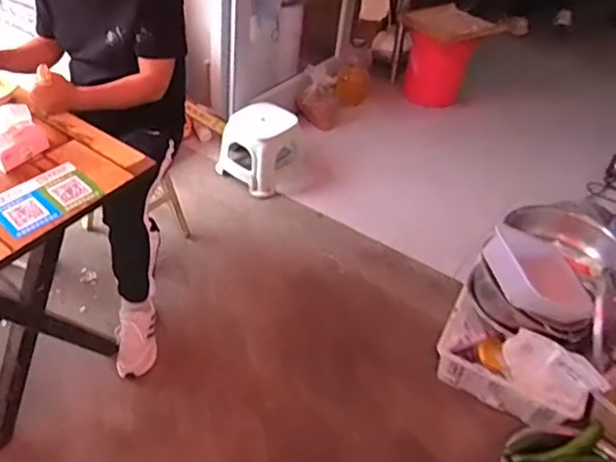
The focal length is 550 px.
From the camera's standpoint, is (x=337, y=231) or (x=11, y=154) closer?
(x=11, y=154)

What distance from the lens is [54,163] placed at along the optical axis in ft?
3.663

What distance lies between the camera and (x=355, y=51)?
8.979 feet

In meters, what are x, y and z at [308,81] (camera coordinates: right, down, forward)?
(-0.011, -0.696, 2.559)

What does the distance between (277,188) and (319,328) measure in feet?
2.227

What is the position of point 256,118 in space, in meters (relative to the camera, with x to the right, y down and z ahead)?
(-0.215, -0.454, 2.192)

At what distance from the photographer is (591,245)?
2125 mm

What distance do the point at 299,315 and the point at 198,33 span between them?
1371 mm

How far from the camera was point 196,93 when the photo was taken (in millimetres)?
2472

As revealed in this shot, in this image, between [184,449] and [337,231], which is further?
[337,231]

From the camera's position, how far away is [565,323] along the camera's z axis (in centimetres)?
158.7

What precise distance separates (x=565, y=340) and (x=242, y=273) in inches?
35.50

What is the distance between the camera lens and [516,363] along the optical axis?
5.177 feet

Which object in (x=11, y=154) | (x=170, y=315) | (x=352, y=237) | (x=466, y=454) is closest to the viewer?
(x=11, y=154)

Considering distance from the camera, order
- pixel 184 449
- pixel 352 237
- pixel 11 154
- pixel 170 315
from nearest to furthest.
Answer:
pixel 11 154 → pixel 184 449 → pixel 170 315 → pixel 352 237

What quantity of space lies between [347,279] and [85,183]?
40.22 inches

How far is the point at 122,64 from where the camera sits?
1385mm

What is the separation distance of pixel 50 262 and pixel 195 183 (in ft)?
3.658

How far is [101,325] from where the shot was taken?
1716 mm

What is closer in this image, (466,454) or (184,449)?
(184,449)

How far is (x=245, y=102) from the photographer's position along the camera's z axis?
2.394 m

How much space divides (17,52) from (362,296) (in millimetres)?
1291

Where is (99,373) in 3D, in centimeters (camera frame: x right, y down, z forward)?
(-60.9, 41.5, 154.0)
